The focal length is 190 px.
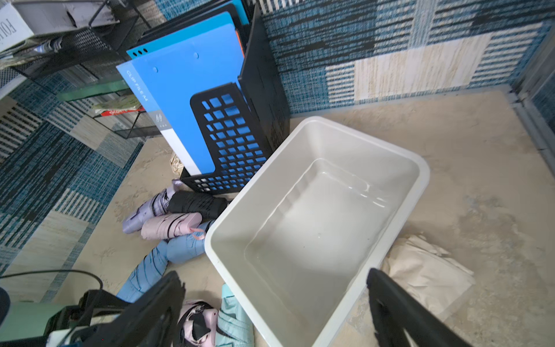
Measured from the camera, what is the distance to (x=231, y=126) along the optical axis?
0.34 m

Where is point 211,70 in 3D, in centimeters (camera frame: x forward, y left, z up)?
(33.2, 10.8, 16.2)

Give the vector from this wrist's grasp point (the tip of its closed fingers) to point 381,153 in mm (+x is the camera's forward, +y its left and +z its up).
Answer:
(208, -167, 78)

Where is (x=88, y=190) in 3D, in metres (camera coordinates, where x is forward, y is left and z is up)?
(0.682, 0.652, -0.063)

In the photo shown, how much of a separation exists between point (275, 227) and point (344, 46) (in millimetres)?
426

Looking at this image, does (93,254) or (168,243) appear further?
(93,254)

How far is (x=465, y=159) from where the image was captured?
387 millimetres

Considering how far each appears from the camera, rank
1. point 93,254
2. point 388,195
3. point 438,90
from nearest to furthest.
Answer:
point 388,195
point 438,90
point 93,254

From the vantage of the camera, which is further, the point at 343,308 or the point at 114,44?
the point at 114,44

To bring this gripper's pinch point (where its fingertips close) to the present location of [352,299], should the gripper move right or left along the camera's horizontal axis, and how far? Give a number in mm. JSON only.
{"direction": "right", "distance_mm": 85}

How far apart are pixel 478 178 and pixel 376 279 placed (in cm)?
43.6

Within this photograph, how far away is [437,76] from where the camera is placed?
1.567 ft

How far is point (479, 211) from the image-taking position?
1.110ft

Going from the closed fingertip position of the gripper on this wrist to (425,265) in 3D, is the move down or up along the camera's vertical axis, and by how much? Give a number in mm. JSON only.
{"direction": "down", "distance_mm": 73}

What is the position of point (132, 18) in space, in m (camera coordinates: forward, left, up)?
(0.438, 0.319, 0.323)

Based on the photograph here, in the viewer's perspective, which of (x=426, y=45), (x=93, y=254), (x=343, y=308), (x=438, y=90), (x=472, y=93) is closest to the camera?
(x=343, y=308)

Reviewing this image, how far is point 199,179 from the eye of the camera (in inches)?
19.17

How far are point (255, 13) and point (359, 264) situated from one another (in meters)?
0.48

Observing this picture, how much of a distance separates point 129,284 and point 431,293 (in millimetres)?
575

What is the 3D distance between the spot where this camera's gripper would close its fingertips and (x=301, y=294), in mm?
306

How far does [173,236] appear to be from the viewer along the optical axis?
46.3 cm

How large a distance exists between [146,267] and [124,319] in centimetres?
48.8

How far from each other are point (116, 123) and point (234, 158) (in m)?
0.60

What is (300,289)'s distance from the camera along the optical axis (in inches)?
14.12

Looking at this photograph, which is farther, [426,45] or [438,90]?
[438,90]

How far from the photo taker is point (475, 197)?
0.35 m

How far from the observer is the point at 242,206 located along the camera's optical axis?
1.115 ft
